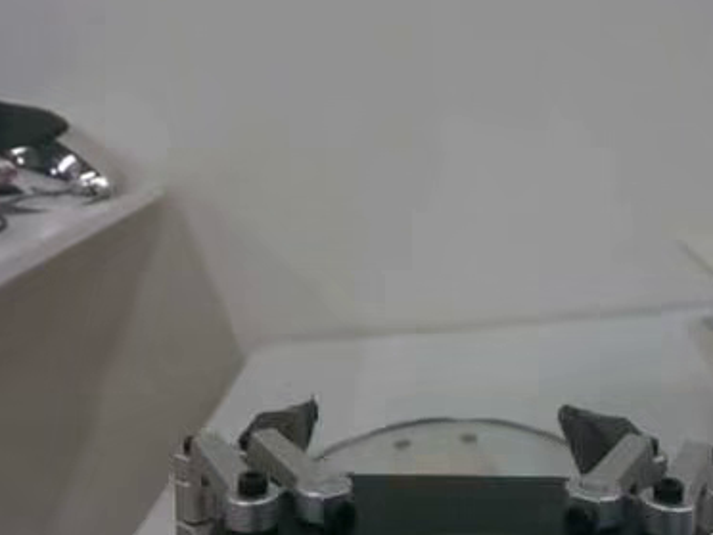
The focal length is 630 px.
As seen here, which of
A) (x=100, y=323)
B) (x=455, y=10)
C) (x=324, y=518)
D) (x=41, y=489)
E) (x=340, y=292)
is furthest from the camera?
(x=41, y=489)

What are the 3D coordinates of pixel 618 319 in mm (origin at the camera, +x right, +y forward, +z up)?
(287, 666, -57)

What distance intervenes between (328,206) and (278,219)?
0.196 ft

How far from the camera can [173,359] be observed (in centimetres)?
80.4

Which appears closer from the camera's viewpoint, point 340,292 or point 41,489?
point 340,292

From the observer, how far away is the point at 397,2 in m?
0.620

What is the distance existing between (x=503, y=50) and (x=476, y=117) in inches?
2.78

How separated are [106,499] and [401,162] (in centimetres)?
62.1

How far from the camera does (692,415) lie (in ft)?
1.626

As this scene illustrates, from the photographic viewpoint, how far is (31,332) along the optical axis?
826 mm

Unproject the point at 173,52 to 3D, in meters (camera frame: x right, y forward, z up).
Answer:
(-0.190, 0.677, 0.225)

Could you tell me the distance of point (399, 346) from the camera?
0.700 meters

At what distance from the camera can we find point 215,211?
0.728 metres

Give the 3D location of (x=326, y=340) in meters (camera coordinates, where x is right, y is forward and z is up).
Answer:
(-0.033, 0.743, -0.084)

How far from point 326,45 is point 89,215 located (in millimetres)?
283

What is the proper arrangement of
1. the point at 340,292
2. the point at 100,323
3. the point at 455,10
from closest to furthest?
1. the point at 455,10
2. the point at 340,292
3. the point at 100,323

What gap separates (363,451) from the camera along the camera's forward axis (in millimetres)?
524

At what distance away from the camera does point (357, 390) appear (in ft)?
2.067

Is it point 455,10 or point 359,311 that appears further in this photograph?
point 359,311

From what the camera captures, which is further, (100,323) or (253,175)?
(100,323)

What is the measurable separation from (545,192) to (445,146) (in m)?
0.117

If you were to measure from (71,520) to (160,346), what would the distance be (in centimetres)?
32.4

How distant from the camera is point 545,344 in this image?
643 millimetres
